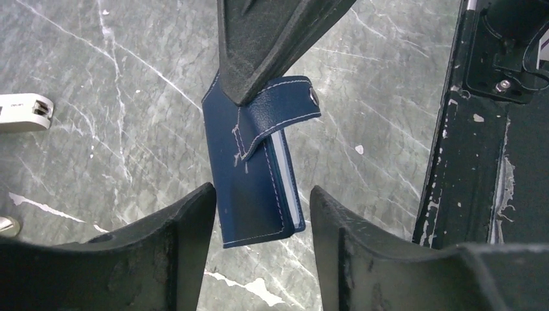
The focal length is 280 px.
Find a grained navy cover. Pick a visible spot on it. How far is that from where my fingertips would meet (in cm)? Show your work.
Where the fingertips would meet: pixel (262, 190), depth ≈ 14.9 cm
Grained navy cover: pixel (256, 221), depth ≈ 13.2 cm
Ahead = object depth - fingertip depth = 13.2 - 14.9 = -1.7 cm
Right of the fingertips ≈ -0.2 cm
Down from the fingertips ≈ 1.3 cm
Distance = √(ahead² + right² + down²) = √((-1.7)² + (-0.2)² + 1.3²) = 2.1 cm
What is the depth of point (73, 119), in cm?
33.7
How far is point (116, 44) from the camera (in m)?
0.366
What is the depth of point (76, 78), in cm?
35.4
